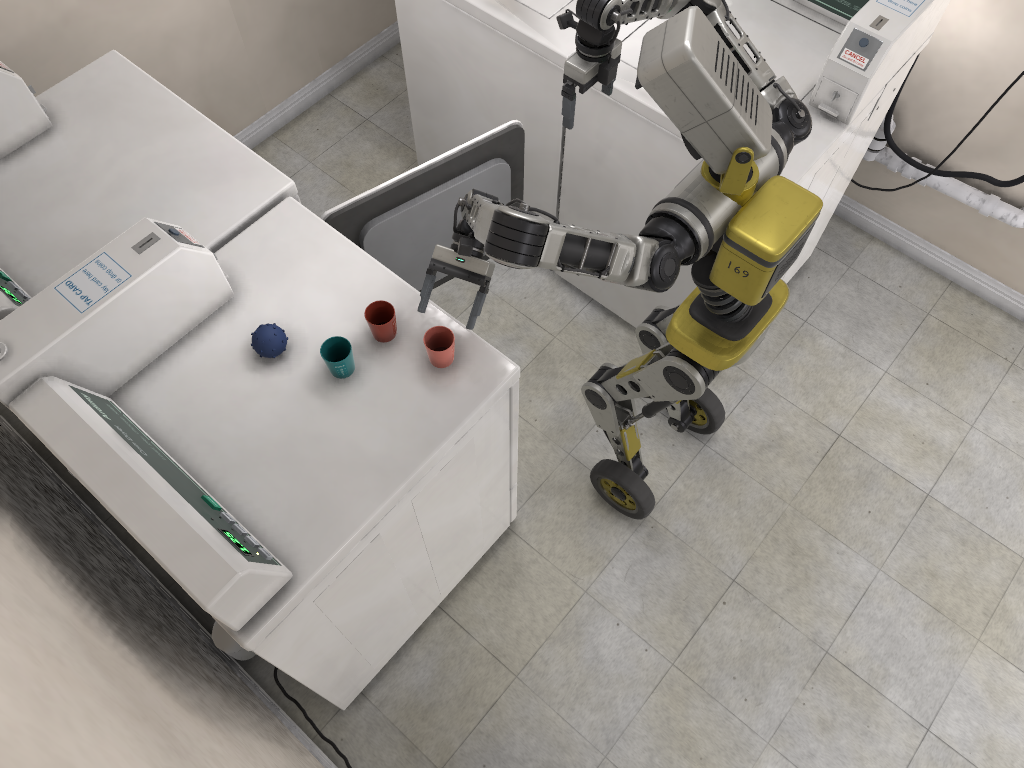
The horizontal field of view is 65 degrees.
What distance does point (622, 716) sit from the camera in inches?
83.68

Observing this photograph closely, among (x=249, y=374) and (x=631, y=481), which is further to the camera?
(x=631, y=481)

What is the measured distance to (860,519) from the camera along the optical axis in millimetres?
2390

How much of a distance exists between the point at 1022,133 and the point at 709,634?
170.7 centimetres

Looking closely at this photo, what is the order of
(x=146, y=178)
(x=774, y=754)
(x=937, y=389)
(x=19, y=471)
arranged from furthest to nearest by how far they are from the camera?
(x=937, y=389) > (x=774, y=754) > (x=19, y=471) > (x=146, y=178)

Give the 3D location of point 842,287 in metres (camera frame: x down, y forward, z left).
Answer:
(-0.339, 2.798, -1.162)

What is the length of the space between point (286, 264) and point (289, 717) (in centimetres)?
122.2

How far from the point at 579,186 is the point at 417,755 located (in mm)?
1640

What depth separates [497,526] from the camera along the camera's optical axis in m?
2.230

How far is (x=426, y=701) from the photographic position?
2142 millimetres

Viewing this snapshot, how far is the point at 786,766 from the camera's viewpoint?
2068 mm

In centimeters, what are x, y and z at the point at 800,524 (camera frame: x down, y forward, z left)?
(42.1, 238.2, -86.4)

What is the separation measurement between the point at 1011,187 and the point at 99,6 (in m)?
2.792

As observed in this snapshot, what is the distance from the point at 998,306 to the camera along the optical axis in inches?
108.44

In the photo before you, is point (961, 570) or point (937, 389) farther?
point (937, 389)

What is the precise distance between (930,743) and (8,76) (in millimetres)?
2755

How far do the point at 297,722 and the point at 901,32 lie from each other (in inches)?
87.86

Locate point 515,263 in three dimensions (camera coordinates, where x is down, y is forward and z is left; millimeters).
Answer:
(-182, 1201, -5)

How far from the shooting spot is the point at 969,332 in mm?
2709

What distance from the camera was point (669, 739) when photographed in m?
2.099

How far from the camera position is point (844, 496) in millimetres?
2425

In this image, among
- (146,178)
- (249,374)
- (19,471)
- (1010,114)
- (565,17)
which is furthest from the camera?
(1010,114)

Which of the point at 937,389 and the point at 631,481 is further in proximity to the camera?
the point at 937,389
